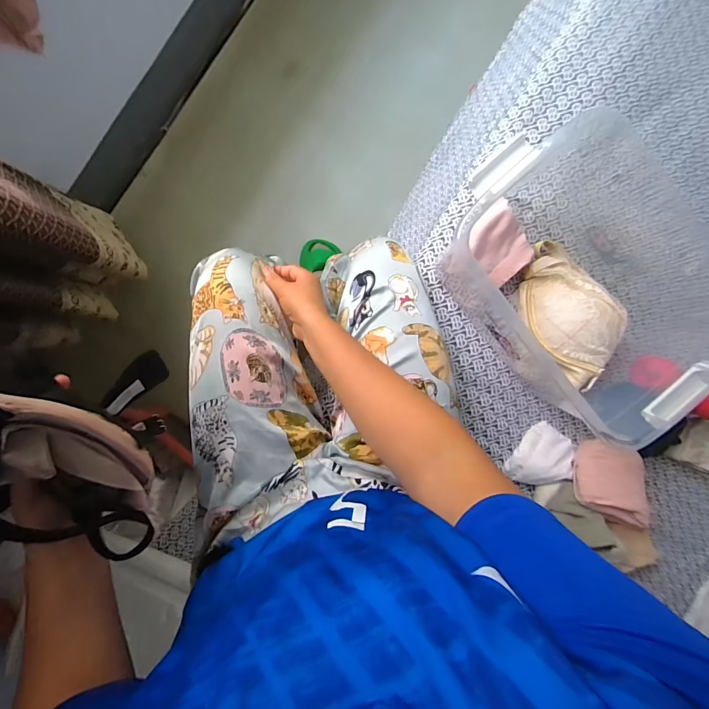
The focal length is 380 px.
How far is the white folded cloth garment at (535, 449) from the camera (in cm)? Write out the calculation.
Edges: (504, 463), (573, 463)
True size ≈ 10.9 cm
Size in the image = 573 - 504 = 69 px
Depth = focal length * true size / size in the image = 380 * 10.9 / 69 = 60.0 cm
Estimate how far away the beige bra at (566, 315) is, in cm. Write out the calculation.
Edges: (524, 270), (611, 358)
True size ≈ 17.8 cm
Size in the image = sqrt((611 - 524)^2 + (358 - 270)^2) = 124 px
Depth = focal length * true size / size in the image = 380 * 17.8 / 124 = 54.5 cm
